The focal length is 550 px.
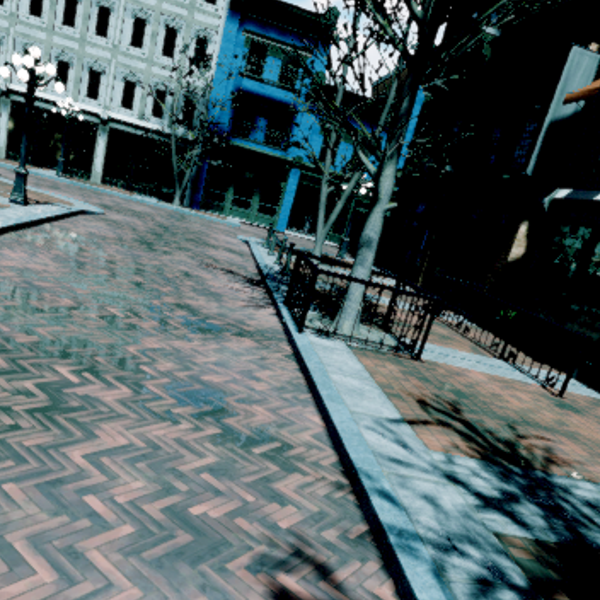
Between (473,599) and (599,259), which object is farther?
(599,259)

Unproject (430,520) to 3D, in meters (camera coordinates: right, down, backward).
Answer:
(0.93, 1.59, -3.75)

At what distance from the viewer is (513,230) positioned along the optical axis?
47.8ft

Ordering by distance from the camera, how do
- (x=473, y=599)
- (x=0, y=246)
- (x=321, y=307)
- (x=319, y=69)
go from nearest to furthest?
(x=473, y=599)
(x=0, y=246)
(x=321, y=307)
(x=319, y=69)

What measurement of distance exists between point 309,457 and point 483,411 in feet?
10.8

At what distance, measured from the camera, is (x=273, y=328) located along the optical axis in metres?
8.90

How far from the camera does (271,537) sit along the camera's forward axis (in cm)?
329

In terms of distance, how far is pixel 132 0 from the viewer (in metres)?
29.3

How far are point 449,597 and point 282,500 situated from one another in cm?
131

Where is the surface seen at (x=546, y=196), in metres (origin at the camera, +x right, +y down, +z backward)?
(6.02, -2.42, -13.92)

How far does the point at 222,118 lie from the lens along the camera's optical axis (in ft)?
101

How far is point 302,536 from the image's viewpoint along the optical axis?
340 cm

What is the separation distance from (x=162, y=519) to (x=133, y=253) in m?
9.96

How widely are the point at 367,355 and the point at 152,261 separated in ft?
19.3

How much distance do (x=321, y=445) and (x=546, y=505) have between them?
1.99 meters

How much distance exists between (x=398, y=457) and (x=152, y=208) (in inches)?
904

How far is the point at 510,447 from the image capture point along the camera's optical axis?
5.84 metres

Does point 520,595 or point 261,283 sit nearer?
point 520,595

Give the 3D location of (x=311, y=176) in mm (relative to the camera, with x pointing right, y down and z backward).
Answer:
(591, -6766, -31964)

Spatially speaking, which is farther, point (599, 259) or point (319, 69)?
point (319, 69)

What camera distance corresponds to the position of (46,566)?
2.56m

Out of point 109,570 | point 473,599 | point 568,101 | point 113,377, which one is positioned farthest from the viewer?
point 568,101

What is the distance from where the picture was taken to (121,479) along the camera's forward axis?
349 cm
